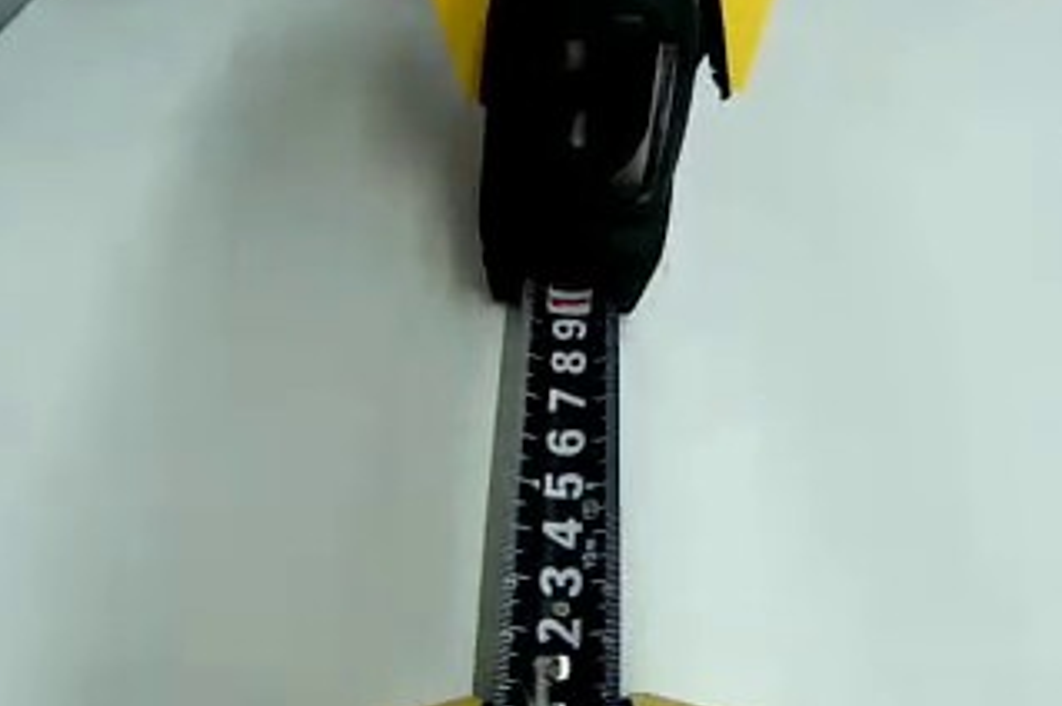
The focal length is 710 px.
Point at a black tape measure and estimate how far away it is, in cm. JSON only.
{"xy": [557, 644], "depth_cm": 12.0}
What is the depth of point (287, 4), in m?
0.26
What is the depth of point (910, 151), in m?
0.24
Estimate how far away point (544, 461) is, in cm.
14.1
